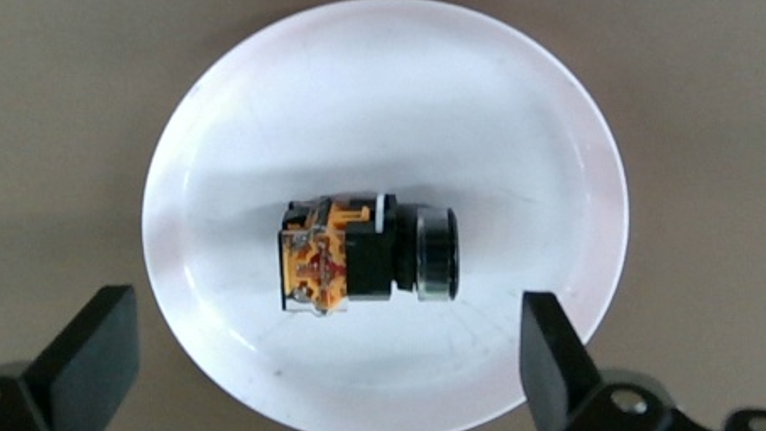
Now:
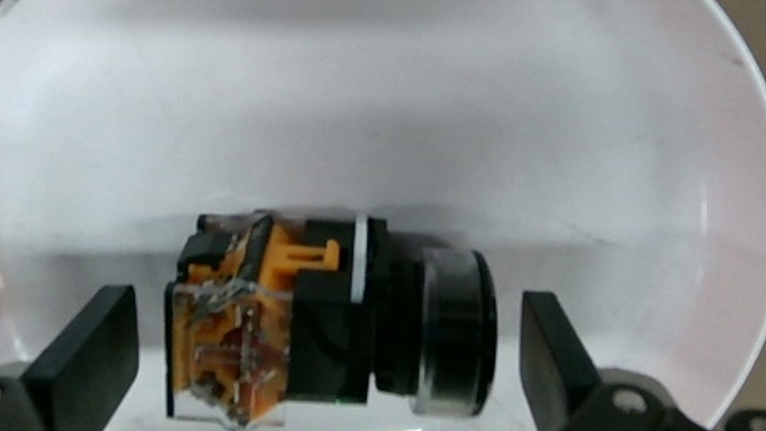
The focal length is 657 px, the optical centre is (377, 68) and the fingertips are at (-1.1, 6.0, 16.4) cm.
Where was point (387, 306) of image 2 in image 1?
[396, 235]
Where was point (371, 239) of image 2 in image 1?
[386, 203]
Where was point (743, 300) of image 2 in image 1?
[610, 228]
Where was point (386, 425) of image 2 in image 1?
[404, 309]
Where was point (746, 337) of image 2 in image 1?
[615, 251]
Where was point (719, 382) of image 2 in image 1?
[605, 280]
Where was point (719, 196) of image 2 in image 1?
[590, 167]
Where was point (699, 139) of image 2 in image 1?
[571, 133]
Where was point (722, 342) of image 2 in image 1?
[603, 255]
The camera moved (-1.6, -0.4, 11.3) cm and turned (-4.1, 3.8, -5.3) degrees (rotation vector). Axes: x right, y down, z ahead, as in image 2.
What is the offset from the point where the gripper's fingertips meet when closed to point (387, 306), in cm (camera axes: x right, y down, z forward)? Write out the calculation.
Same point in image 1: (396, 235)
Lens distortion: small
With the camera's turn undone = (396, 235) rotated by (4.1, -3.8, 5.3) degrees = (339, 185)
Disparity in y = 185 - 306 = -121 px
Pixels from centre = 185 - 68 = 117 px
Depth = (focal length * move down - pixels from centre * move ahead) / disparity = (657 * (-0.4) - 117 * 11.3) / (-121) = (-262.8 - 1322.1) / (-121) = -1584.9 / (-121) = 13.1 cm
Right of the camera = (x - centre x) * depth / focal length = (387 - 377) * 13.1 / 657 = 0.2 cm
Down from the camera = (y - centre y) * depth / focal length = (306 - 68) * 13.1 / 657 = 4.7 cm
Offset = (right, down, depth) - fingertips = (0.2, 4.7, 13.1) - (-1.1, 6.0, 16.4) = (1.3, -1.3, -3.3) cm
If I closed now, would that point be between the fingertips? maybe
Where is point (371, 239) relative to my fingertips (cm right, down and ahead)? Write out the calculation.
Same point in image 1: (386, 203)
Lens distortion: small
With the camera's turn undone = (386, 203) rotated by (4.1, -3.8, 5.3) degrees = (332, 153)
Disparity in y = 153 - 239 = -86 px
Pixels from centre = 153 - 68 = 85 px
Depth = (focal length * move down - pixels from centre * move ahead) / disparity = (657 * (-0.4) - 85 * 11.3) / (-86) = (-262.8 - 960.5) / (-86) = -1223.3 / (-86) = 14.2 cm
Right of the camera = (x - centre x) * depth / focal length = (371 - 377) * 14.2 / 657 = -0.1 cm
Down from the camera = (y - centre y) * depth / focal length = (239 - 68) * 14.2 / 657 = 3.7 cm
Offset = (right, down, depth) - fingertips = (-0.1, 3.7, 14.2) - (-1.1, 6.0, 16.4) = (1.0, -2.3, -2.2) cm
If I closed now, would that point be between the fingertips? no
